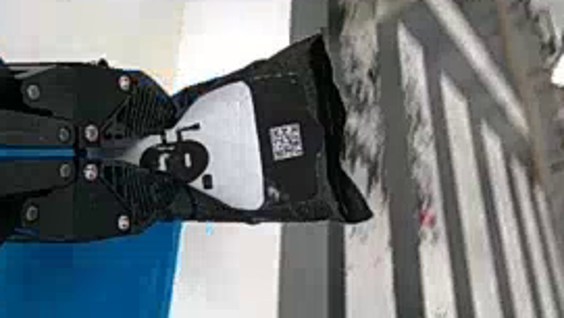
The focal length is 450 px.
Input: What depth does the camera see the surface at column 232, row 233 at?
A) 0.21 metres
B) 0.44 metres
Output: B
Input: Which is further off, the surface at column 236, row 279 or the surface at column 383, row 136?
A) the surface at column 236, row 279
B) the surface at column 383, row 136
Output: B
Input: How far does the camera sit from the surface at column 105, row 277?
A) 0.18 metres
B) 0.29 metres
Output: B
